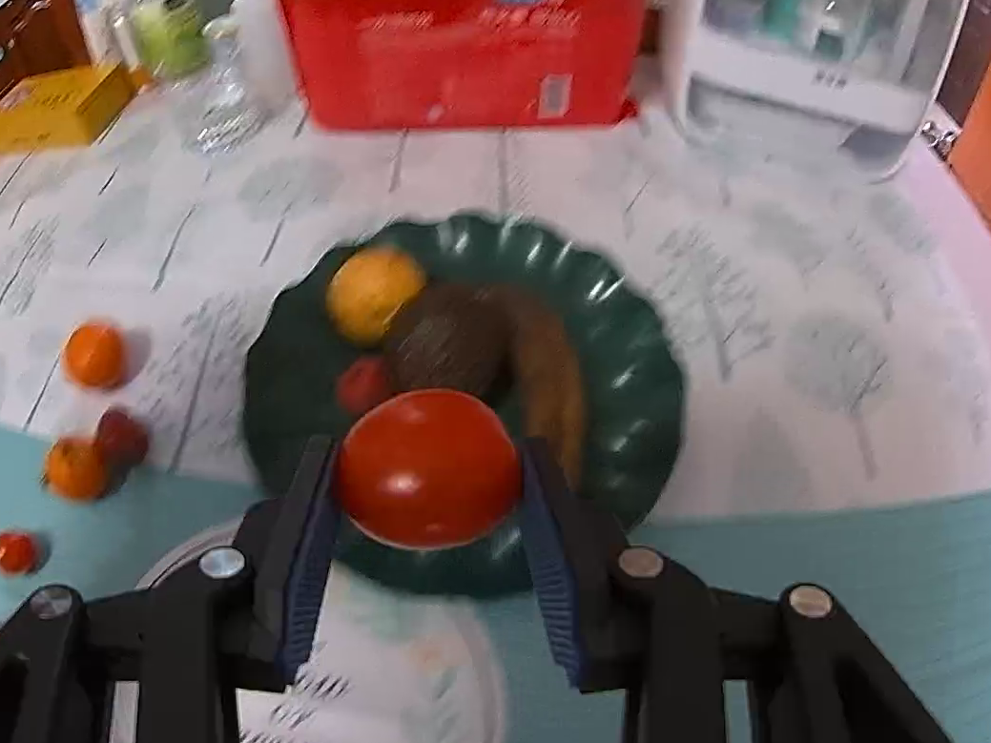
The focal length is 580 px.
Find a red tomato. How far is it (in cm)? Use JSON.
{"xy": [428, 471], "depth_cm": 10.0}
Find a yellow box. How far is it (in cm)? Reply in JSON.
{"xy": [69, 106], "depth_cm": 50.6}
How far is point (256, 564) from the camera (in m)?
0.076
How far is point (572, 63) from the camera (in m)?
0.426
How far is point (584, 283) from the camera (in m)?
0.348
